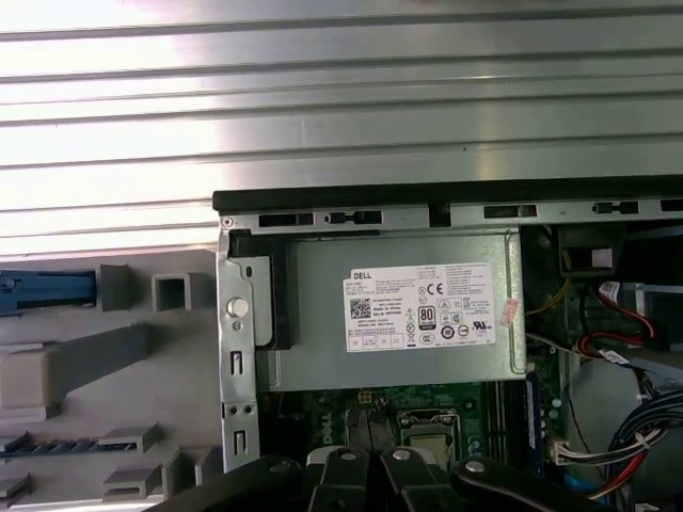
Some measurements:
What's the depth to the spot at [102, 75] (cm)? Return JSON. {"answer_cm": 37.5}
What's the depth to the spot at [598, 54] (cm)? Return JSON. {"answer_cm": 38.4}
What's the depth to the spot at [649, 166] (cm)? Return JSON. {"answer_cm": 38.1}
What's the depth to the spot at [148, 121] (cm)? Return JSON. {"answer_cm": 37.5}
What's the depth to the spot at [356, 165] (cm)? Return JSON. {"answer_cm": 37.8}
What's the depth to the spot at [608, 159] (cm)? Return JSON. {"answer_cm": 38.1}
